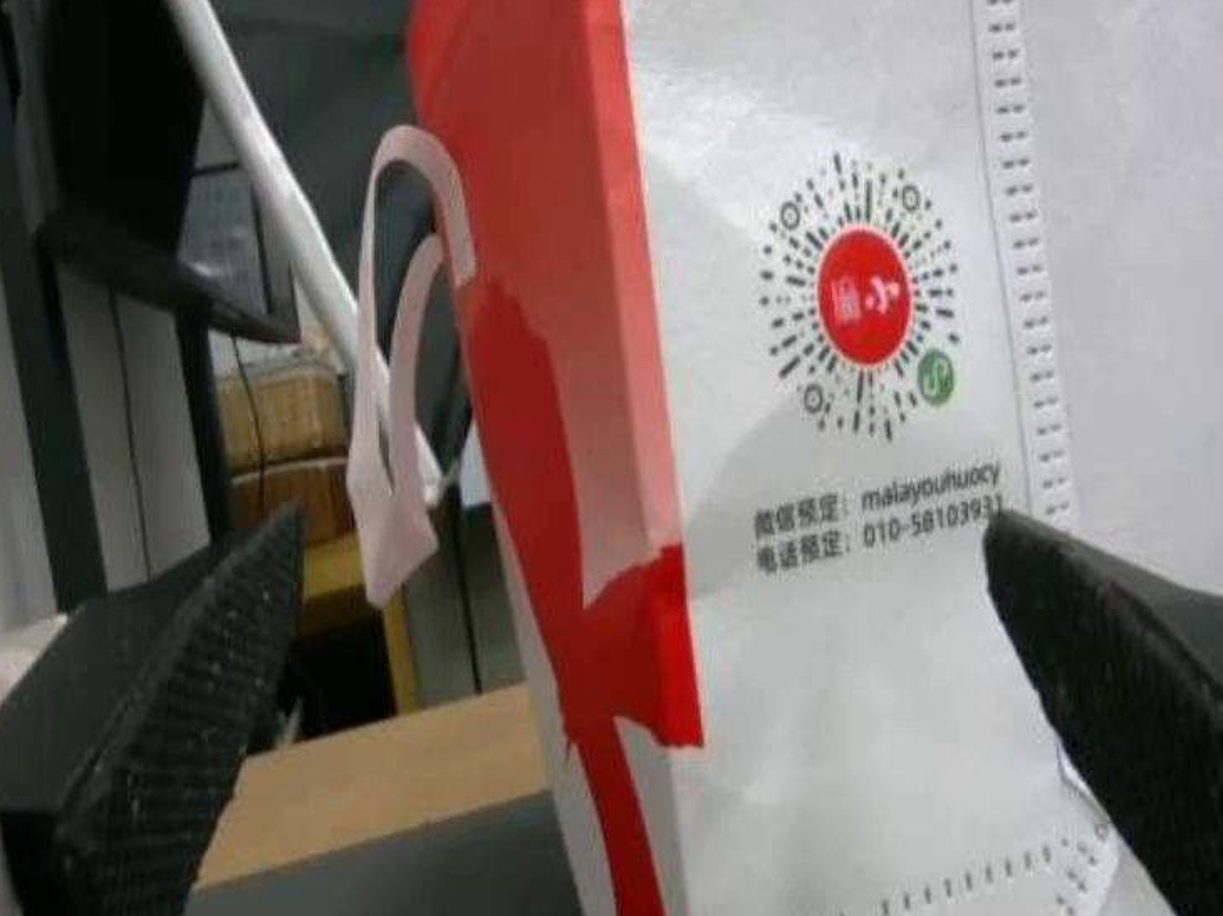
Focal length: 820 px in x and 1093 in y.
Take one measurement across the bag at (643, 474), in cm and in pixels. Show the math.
Physical size ≈ 21.0 cm
Edge pixels: (357, 507), (1064, 426)
Apparent size = √((1064 - 357)² + (507 - 426)²) = 712 px
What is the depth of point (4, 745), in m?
0.073
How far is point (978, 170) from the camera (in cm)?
19.0
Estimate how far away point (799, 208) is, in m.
0.181
